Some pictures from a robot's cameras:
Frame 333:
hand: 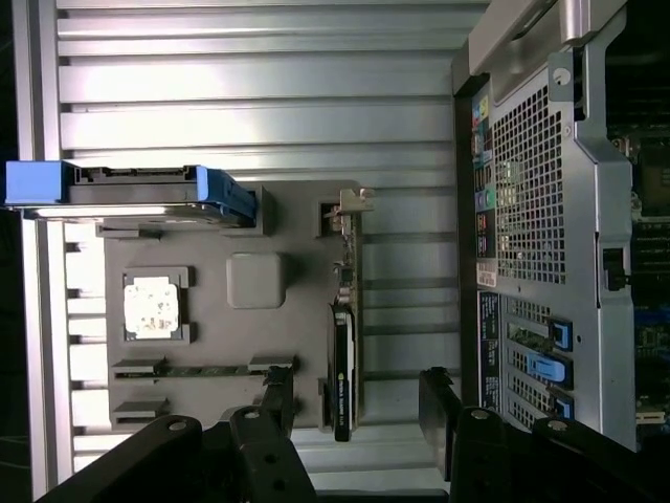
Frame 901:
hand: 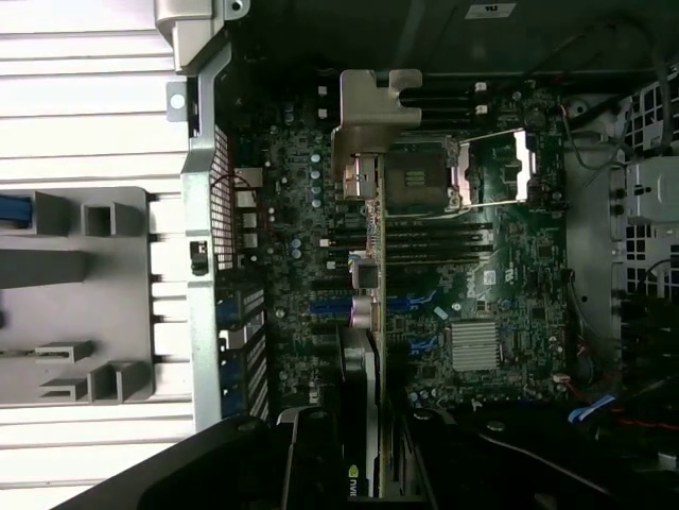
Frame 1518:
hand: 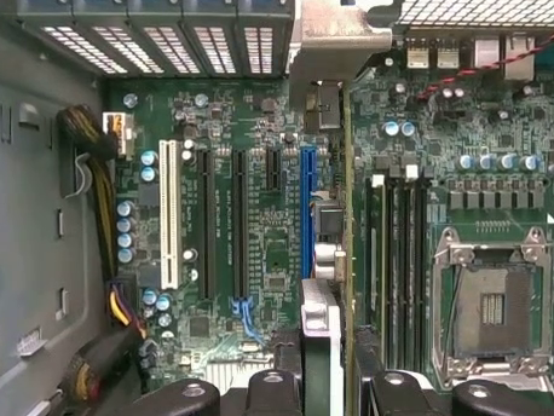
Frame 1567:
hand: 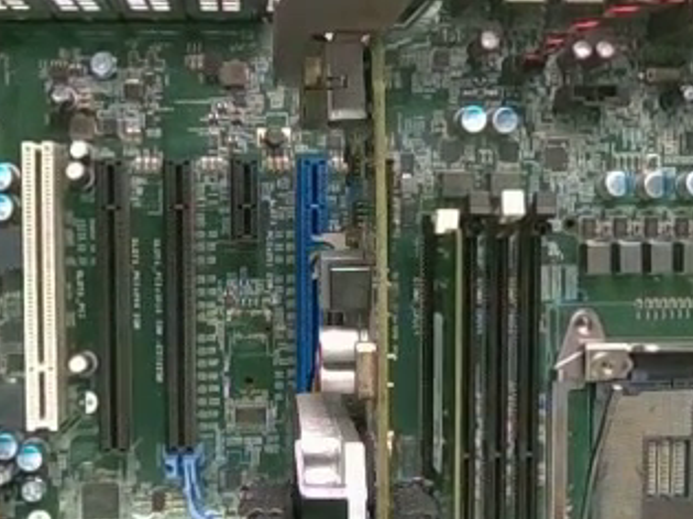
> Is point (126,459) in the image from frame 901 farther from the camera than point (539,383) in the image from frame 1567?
yes
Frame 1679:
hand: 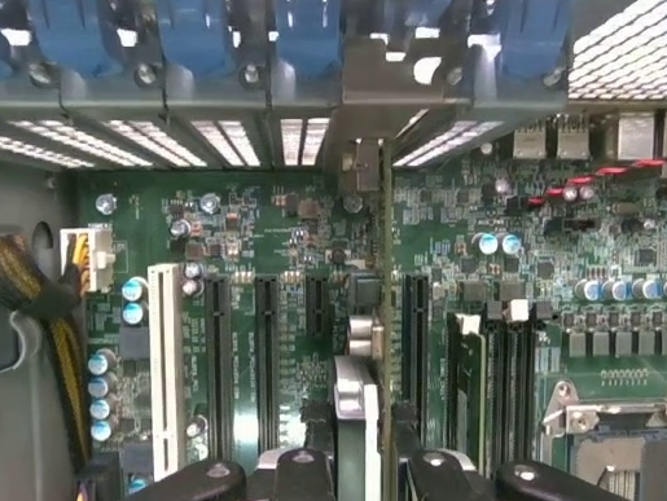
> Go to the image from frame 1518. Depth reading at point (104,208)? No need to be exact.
27 cm
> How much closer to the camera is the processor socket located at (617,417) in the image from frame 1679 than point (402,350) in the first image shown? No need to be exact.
13 cm
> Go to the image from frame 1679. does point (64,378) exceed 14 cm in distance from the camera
yes
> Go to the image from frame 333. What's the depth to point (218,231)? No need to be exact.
35 cm
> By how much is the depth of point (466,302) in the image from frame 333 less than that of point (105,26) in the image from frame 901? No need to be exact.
6 cm
